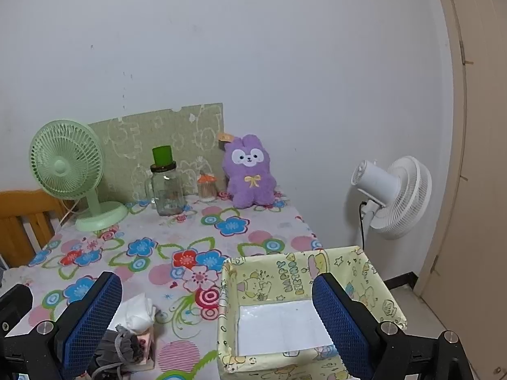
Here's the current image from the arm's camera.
> If the camera photo were rotated 180 degrees, which side of the green desk fan would the purple plush toy appear on: right or left?
Left
> Sweeping a vertical line from the image's left edge toward its right, would it reach the purple plush toy before the green desk fan?
No
